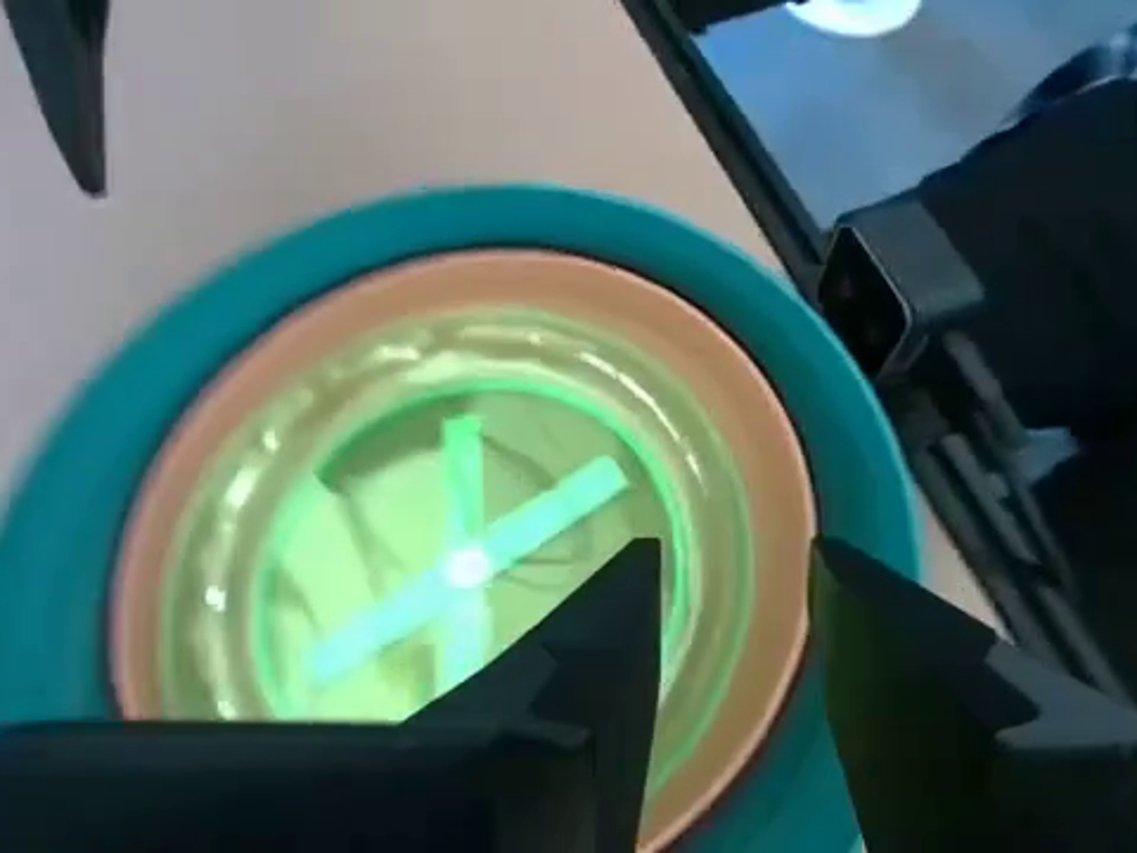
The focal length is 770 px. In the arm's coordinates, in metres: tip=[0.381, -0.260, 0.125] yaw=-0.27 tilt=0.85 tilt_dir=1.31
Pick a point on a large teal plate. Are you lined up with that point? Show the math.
Large teal plate: at (29, 664)
Going straight down, the gripper lands at: (704, 696)
Gap right in the picture ≈ -0.177 m
Gap up in the picture ≈ 0.006 m
Picture right, in the arm's axes = (cos(yaw), sin(yaw)) = (cos(-0.27), sin(-0.27)) = (0.964, -0.267)
Picture up, in the arm's axes = (-sin(yaw), cos(yaw)) = (0.267, 0.964)
Move = gap right × picture right + gap up × picture up = -0.177 × (0.964, -0.267) + 0.006 × (0.267, 0.964) = (-0.169, 0.053) m
Goal = tip + move = (0.381, -0.260) + (-0.169, 0.053) = (0.212, -0.207) m
Length of the move = √((-0.169)² + 0.053²) = 0.177 m
Lined up (within 0.02 m)? 0.177 ≥ 0.02, so no
